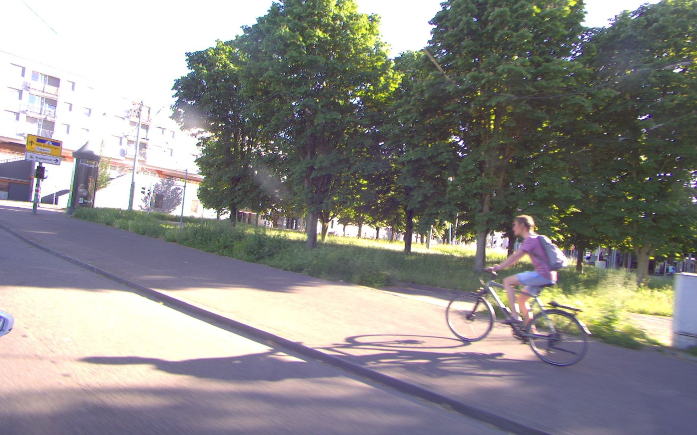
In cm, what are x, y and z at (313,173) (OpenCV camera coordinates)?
(-179, -254, 1746)

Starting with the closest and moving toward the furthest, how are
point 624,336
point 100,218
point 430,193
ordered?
point 624,336, point 430,193, point 100,218

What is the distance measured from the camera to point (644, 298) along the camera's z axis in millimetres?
13994

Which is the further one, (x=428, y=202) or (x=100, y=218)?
(x=100, y=218)

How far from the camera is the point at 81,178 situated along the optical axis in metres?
25.6

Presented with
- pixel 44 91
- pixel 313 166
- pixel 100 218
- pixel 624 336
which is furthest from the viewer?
pixel 44 91

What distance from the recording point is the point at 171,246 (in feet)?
43.4

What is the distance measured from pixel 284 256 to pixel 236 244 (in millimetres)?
2057

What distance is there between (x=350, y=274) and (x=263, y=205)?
573 inches

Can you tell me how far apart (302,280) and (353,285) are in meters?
1.27

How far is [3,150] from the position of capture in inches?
1793

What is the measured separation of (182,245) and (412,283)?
871 cm

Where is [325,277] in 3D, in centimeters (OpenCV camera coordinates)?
(-66, 130, 962)

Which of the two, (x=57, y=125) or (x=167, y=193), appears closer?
(x=57, y=125)

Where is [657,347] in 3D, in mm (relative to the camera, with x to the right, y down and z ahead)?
(5248, 1973, 6114)

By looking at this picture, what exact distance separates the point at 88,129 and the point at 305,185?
47626mm

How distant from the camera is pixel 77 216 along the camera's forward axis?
22674 millimetres

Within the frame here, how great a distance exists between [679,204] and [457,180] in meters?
9.53

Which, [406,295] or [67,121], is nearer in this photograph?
[406,295]

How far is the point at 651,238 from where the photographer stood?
52.6 ft

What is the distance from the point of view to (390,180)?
934 inches

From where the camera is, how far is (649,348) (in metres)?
6.08

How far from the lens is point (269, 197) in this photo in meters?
21.9
